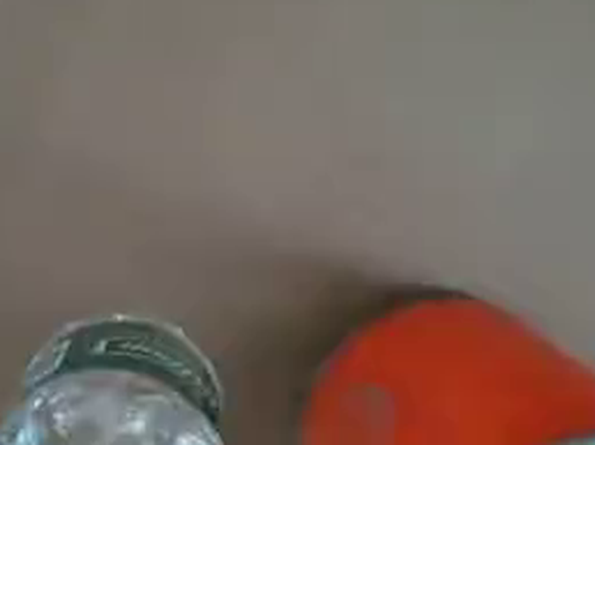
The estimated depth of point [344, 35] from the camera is 0.573 m.
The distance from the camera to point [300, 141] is 0.580 m.
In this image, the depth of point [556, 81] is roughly 0.613 m.
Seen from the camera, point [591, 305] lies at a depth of 0.656 m.
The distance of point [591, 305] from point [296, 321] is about 0.206 m.
